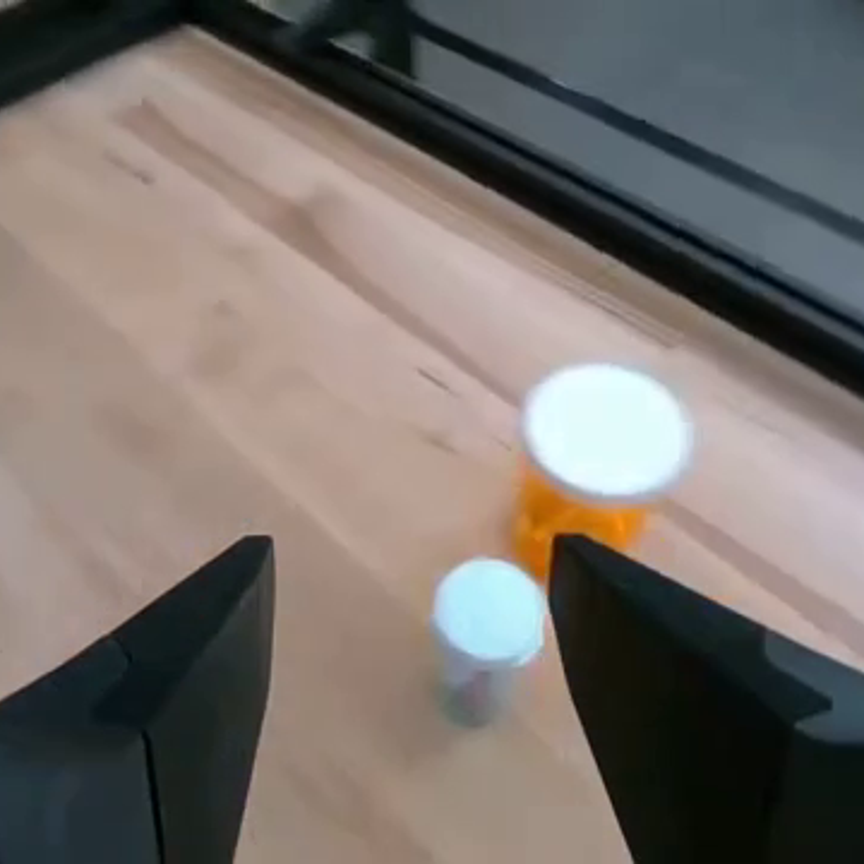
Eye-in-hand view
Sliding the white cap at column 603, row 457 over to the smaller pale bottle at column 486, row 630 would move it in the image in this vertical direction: down.
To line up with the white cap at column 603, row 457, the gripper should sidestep right.
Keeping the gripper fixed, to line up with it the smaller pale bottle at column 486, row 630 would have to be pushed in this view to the left.
